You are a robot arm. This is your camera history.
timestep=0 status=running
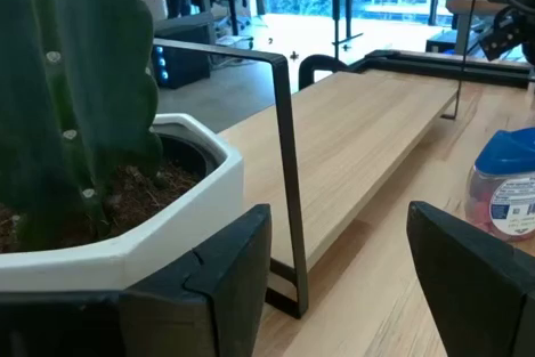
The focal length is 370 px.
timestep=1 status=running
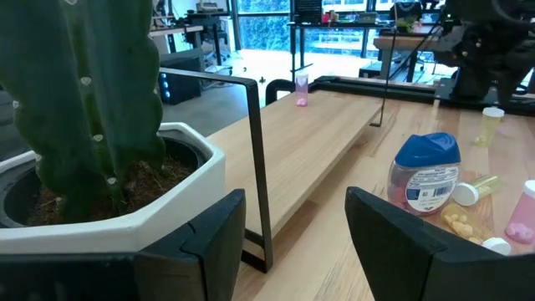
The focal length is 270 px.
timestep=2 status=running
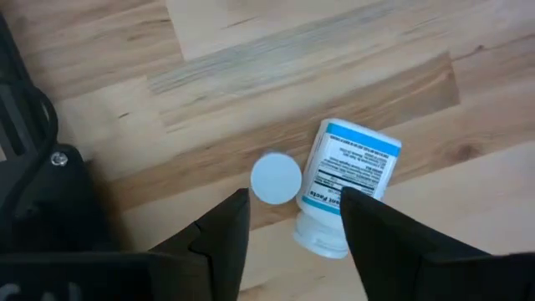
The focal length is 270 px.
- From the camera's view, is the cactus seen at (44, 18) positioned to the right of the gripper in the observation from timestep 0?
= No.
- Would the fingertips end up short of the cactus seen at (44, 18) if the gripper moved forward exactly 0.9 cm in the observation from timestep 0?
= Yes.
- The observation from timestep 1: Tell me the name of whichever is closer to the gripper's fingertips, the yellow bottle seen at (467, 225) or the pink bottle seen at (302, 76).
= yellow bottle
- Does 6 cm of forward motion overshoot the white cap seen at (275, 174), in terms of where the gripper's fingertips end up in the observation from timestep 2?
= Yes.
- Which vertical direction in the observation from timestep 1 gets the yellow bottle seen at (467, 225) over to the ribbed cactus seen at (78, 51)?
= up
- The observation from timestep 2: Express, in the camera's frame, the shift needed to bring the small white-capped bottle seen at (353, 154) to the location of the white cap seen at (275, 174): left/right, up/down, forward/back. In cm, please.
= 4.7 to the left; 1.0 down; 2.4 back
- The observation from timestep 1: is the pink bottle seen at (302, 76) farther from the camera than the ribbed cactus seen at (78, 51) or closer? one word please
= farther
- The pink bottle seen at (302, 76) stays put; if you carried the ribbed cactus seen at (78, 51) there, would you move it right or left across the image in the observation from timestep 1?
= right
